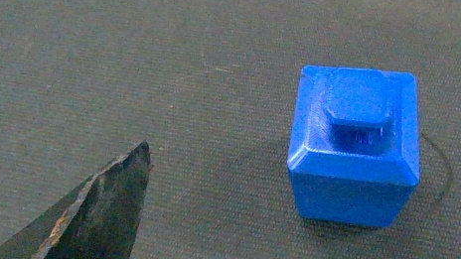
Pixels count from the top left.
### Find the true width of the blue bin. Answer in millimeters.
about 44 millimetres

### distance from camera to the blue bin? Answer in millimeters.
about 136 millimetres

